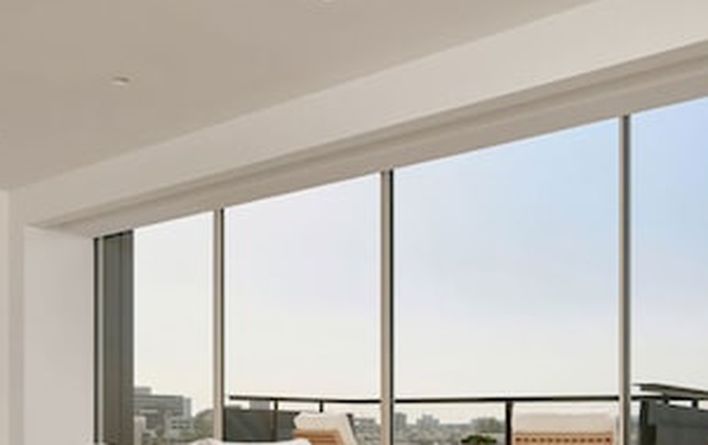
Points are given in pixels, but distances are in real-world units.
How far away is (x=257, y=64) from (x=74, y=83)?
1174 mm

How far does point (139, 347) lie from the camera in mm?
8381

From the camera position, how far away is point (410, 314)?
6.60 metres

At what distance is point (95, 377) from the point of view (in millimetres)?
8401

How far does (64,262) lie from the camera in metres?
8.22

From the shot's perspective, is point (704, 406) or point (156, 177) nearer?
point (704, 406)

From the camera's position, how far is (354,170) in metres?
6.18

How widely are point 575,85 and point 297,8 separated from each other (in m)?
1.43

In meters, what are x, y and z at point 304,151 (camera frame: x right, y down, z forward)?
(-0.31, -0.43, 5.85)

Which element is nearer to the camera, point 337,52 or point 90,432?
point 337,52

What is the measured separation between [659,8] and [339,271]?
10.9 feet

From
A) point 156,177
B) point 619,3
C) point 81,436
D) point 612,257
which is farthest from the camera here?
point 81,436

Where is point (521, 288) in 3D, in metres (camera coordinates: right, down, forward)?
(1.11, 0.44, 6.20)

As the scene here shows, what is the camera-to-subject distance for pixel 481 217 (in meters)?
6.45

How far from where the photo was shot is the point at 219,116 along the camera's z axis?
6.27m

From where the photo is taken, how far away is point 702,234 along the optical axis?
5.39m

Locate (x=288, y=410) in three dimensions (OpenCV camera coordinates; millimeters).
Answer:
(-521, 1489, 7220)

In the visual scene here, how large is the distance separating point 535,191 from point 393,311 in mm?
1313

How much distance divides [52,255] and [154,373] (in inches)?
53.9

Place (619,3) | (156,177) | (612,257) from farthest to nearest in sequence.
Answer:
(156,177) > (612,257) > (619,3)

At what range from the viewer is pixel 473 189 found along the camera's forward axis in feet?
21.4

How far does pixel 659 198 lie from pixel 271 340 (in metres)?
3.25

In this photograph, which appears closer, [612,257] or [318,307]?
[612,257]
